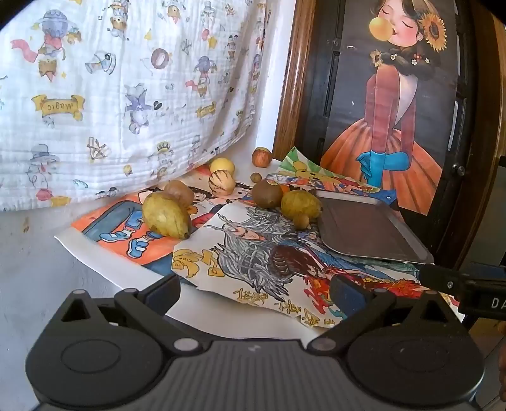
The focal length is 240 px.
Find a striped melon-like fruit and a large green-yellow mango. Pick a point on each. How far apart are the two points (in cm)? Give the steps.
Striped melon-like fruit: pixel (221, 182), depth ≈ 43.6 cm
Large green-yellow mango: pixel (166, 217), depth ≈ 26.3 cm
Difference in the image plane ≈ 7.9 cm
Depth difference = 43.6 − 26.3 = 17.3 cm
Total distance = √(difference in the image plane² + depth difference²) = √(7.9² + 17.3²) = 19.0 cm
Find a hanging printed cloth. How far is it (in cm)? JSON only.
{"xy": [110, 95], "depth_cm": 22.7}
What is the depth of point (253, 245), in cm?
29.8
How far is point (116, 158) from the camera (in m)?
0.27
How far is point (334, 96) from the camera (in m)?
0.89
